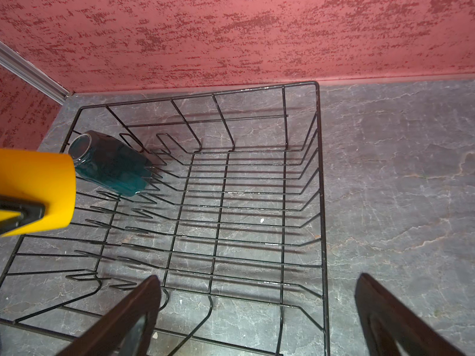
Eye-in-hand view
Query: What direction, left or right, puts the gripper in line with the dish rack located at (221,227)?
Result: With respect to the fingers, the dish rack located at (221,227) is located on the left.
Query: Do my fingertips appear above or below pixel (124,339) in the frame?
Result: In the frame, the fingertips are above pixel (124,339).
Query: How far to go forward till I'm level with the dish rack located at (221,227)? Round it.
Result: The forward distance from the fingertips along the tool axis to the dish rack located at (221,227) is 9 in.
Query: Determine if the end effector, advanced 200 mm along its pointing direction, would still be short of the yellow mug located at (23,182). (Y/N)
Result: N.
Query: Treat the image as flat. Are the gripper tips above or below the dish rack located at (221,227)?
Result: In the image, the gripper tips are below the dish rack located at (221,227).
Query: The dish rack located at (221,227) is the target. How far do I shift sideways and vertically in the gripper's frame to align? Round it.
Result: Aligning the claw with the dish rack located at (221,227) in the tool frame takes 2 in to the left and 6 in down.
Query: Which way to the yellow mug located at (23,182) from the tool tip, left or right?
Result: In the photo, the yellow mug located at (23,182) is found to the left of the gripper.
